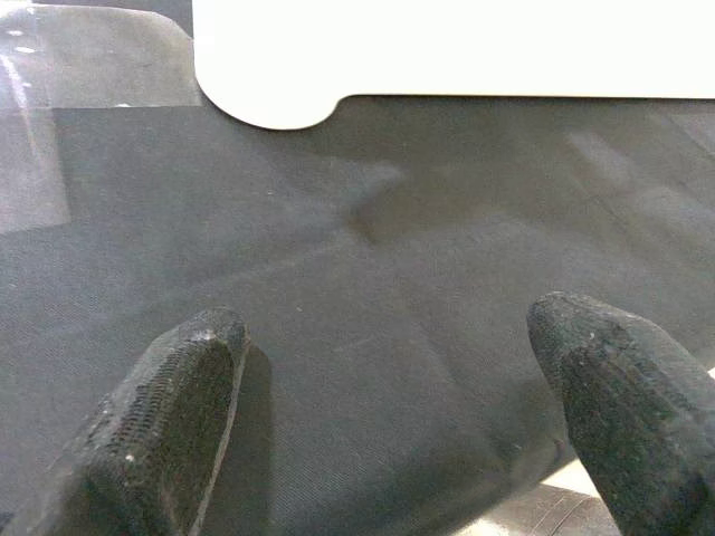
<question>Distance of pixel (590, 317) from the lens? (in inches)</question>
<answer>3 inches</answer>
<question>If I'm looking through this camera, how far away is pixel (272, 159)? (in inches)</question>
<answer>6 inches</answer>
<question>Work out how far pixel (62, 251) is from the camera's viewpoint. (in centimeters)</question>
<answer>12 centimeters</answer>
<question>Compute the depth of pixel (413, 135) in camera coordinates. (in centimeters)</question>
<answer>19 centimeters</answer>
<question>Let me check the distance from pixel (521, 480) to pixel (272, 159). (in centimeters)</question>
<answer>12 centimeters</answer>
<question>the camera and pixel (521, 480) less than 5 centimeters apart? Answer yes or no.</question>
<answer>no</answer>
